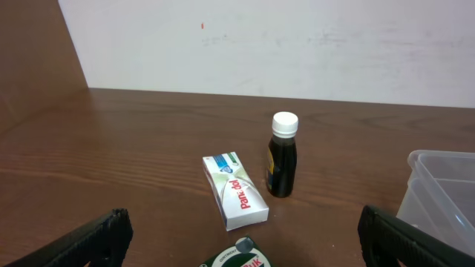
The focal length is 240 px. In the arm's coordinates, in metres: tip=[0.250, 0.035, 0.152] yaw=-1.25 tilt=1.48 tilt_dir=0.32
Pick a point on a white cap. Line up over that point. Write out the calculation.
White cap: pixel (286, 119)
Going straight down, the gripper lands: below the picture
Offset right in the picture ~ 0.054 m
Offset up in the picture ~ 0.181 m
Picture right, in the arm's axes = (cos(yaw), sin(yaw)) = (cos(-1.25), sin(-1.25)) = (0.315, -0.949)
Picture up, in the arm's axes = (-sin(yaw), cos(yaw)) = (0.949, 0.315)
Move = offset right * picture right + offset up * picture up = 0.054 * (0.315, -0.949) + 0.181 * (0.949, 0.315) = (0.189, 0.006) m
Goal = tip + move = (0.250, 0.035) + (0.189, 0.006) = (0.439, 0.041) m
Distance to move = sqrt(0.189**2 + 0.006**2) = 0.189 m
Lined up already (within 0.02 m)? 0.189 >= 0.02, so no
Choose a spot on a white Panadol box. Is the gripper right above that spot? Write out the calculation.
White Panadol box: pixel (243, 207)
Going straight down, the gripper lands: below the picture
Offset right in the picture ~ 0.006 m
Offset up in the picture ~ 0.126 m
Picture right, in the arm's axes = (cos(yaw), sin(yaw)) = (cos(-1.25), sin(-1.25)) = (0.315, -0.949)
Picture up, in the arm's axes = (-sin(yaw), cos(yaw)) = (0.949, 0.315)
Move = offset right * picture right + offset up * picture up = 0.006 * (0.315, -0.949) + 0.126 * (0.949, 0.315) = (0.121, 0.034) m
Goal = tip + move = (0.250, 0.035) + (0.121, 0.034) = (0.371, 0.069) m
Distance to move = sqrt(0.121**2 + 0.034**2) = 0.126 m
Lined up (within 0.02 m)? 0.126 >= 0.02, so no
